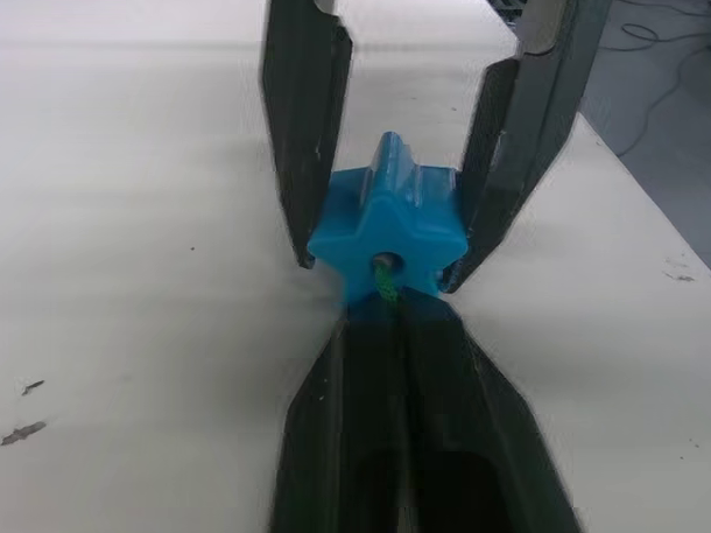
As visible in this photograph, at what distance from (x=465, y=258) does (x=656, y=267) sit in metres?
0.065

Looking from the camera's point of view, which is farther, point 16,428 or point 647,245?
point 647,245

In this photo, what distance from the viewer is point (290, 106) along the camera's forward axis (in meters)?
0.084

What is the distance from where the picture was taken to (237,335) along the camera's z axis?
10.2 cm

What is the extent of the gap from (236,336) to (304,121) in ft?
0.158

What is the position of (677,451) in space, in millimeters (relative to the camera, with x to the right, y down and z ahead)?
(63, 36, 90)

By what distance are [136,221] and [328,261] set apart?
6.4 cm

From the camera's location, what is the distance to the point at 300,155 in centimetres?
8.7

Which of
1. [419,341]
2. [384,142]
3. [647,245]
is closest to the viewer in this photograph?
[419,341]

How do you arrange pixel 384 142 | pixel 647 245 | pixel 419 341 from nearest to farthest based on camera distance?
pixel 419 341, pixel 384 142, pixel 647 245

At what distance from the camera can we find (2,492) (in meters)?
0.079

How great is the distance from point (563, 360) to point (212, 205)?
0.099 metres

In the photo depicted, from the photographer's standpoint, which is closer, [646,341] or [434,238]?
[434,238]

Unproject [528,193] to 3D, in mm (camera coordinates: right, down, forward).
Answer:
(33, -14, 87)

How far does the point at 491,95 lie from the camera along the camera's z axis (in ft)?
0.289

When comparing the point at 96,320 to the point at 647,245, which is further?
the point at 647,245

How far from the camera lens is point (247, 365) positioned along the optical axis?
0.317 feet

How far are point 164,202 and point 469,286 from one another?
0.288ft

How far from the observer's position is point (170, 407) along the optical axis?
0.090 meters

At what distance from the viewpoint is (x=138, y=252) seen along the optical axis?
0.118 metres

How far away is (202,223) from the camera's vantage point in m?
0.126

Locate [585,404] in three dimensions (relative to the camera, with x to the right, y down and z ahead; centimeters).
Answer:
(4.8, 2.8, 9.6)

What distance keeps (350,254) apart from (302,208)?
0.013 metres
